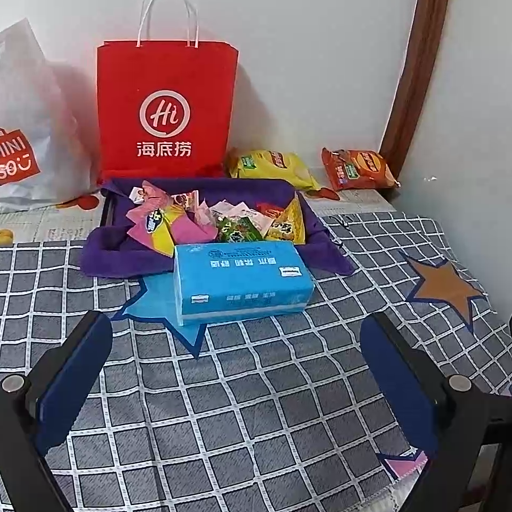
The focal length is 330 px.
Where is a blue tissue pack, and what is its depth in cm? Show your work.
Location: (222, 283)
Edge pixels: (174, 285), (312, 277)
Span in pixels = sqrt((312 - 174)**2 + (285 - 277)**2) = 138 px
Actual span ~ 16.0 cm
Distance from the camera = focal length * actual span / span in pixels = 330 * 16.0 / 138 = 38.3 cm
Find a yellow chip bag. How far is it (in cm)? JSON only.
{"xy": [258, 163], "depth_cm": 65.4}
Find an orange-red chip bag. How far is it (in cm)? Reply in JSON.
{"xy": [349, 168], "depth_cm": 72.0}
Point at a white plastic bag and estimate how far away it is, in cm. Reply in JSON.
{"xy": [3, 119], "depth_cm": 39.0}
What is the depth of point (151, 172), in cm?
57.4
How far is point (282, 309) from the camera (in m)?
0.39
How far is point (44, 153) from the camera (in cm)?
45.4
